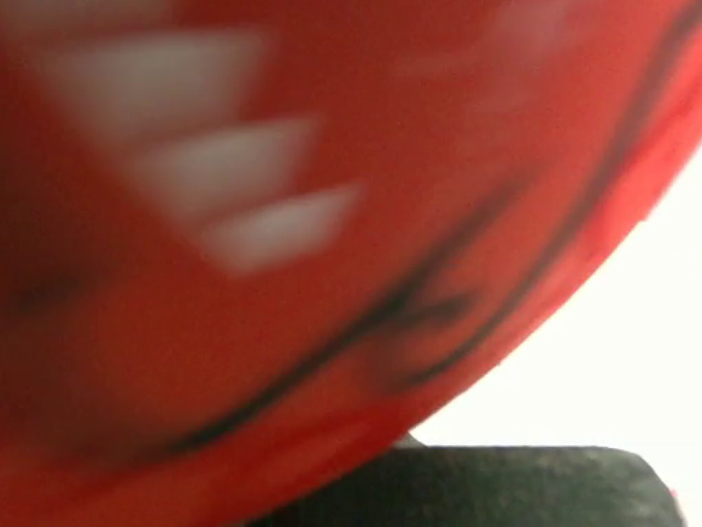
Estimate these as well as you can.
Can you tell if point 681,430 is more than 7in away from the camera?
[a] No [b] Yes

b

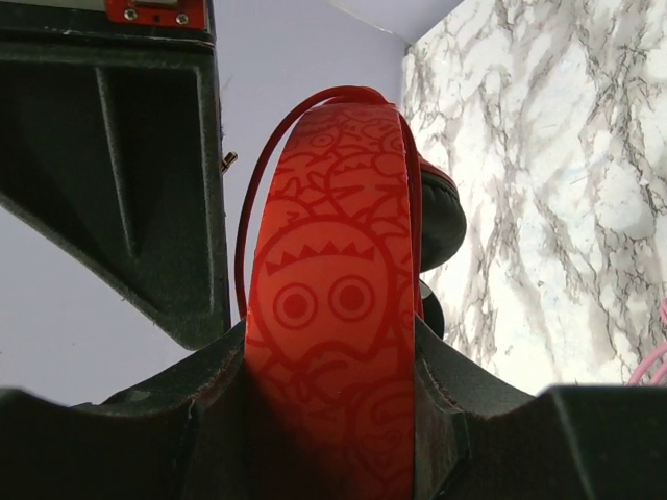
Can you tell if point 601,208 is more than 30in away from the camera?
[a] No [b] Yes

a

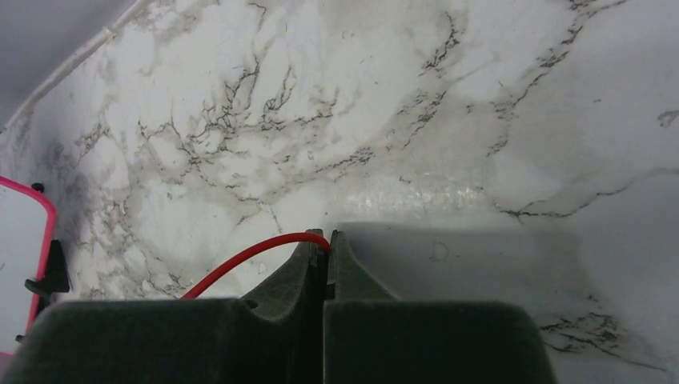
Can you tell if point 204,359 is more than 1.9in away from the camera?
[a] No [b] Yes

a

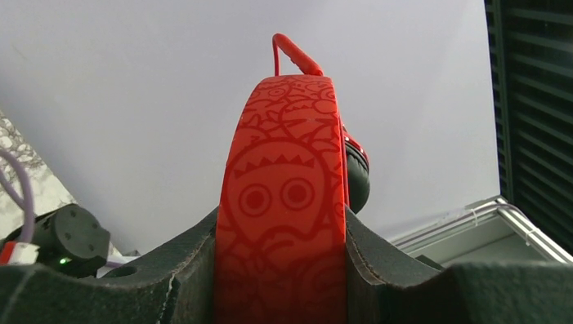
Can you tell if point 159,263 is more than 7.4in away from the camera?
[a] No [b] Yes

a

